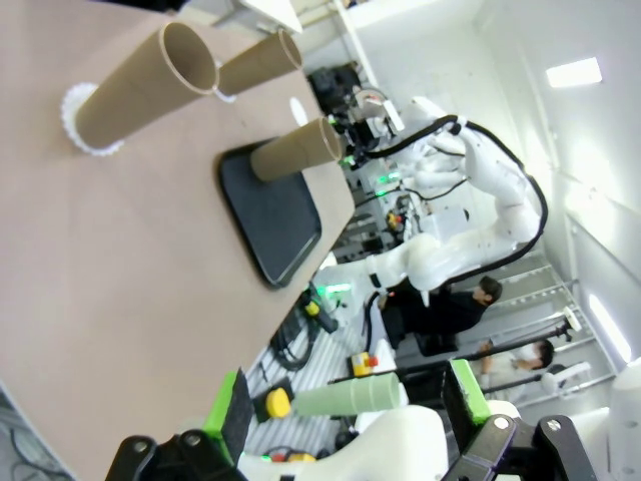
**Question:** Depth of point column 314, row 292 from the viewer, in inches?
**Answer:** 42.2

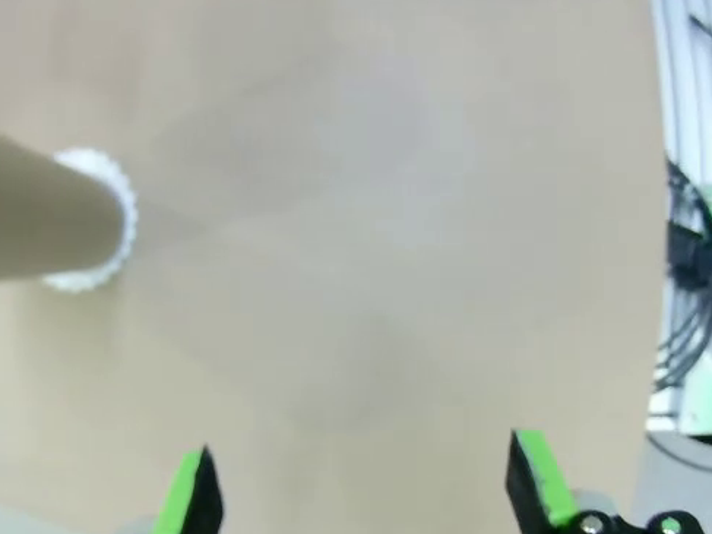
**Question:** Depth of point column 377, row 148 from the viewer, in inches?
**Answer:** 12.6

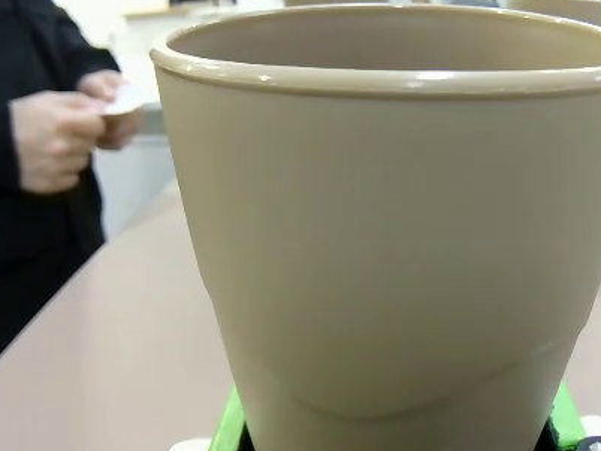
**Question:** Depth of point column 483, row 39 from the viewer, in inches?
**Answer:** 4.2

